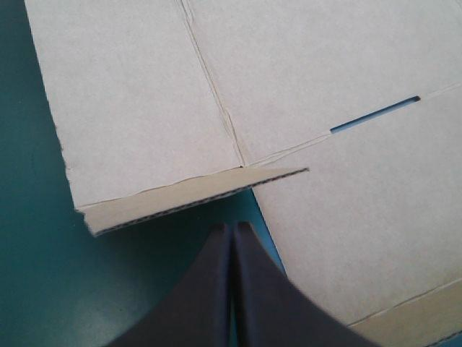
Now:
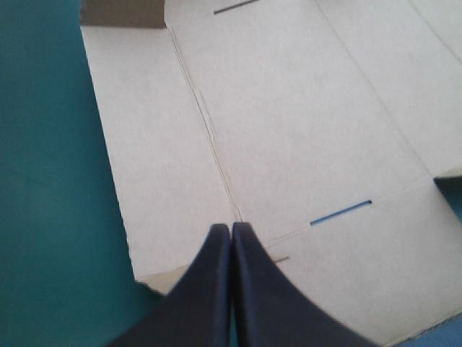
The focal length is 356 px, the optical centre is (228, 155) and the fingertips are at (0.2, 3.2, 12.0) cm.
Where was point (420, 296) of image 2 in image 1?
out of view
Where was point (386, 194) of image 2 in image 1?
[441, 87]
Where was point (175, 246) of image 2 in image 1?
[136, 163]
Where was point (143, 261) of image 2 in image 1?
[87, 183]
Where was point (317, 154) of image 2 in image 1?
[342, 37]
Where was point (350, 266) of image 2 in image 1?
[388, 185]
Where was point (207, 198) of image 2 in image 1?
[185, 99]
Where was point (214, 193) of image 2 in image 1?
[194, 94]
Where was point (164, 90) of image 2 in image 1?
out of view
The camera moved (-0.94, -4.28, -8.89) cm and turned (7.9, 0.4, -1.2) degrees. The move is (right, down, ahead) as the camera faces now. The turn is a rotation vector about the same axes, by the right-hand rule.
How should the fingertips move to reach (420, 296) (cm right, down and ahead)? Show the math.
In image 1: out of view, so can't triangulate
Estimated depth ~ 27.9 cm
Right of the camera ~ 14.9 cm
Down from the camera ~ 10.9 cm
Offset = (right, down, depth) - fingertips = (14.9, 10.9, 27.9) - (0.2, 3.2, 12.0) = (14.7, 7.7, 15.9) cm
If I closed now, would that point be between the fingertips? no
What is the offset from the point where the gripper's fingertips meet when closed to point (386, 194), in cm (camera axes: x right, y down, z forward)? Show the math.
In image 1: (441, 87)
Lens distortion: small
With the camera's turn undone = (441, 87) rotated by (-7.9, -0.4, 1.2) degrees = (435, 141)
Parallax in y = 141 - 194 = -53 px
Pixels from centre = 141 - 155 = -14 px
Depth = (focal length * move down - pixels from centre * move ahead) / parallax = (356 * (-4.28) - (-14) * (-8.89)) / (-53) = (-1523.68 - 124.46) / (-53) = -1648.14 / (-53) = 31.1 cm
Right of the camera = (x - centre x) * depth / focal length = (386 - 228) * 31.1 / 356 = 13.8 cm
Down from the camera = (y - centre y) * depth / focal length = (194 - 155) * 31.1 / 356 = 3.4 cm
Offset = (right, down, depth) - fingertips = (13.8, 3.4, 31.1) - (0.2, 3.2, 12.0) = (13.6, 0.2, 19.1) cm
If I closed now, would that point be between the fingertips? no
